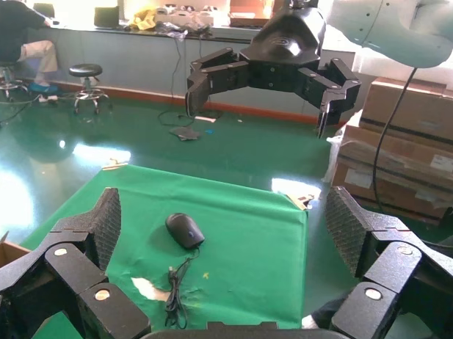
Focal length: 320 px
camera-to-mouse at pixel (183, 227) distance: 684 millimeters
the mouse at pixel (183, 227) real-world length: 88 millimeters
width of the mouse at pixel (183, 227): 57 millimeters
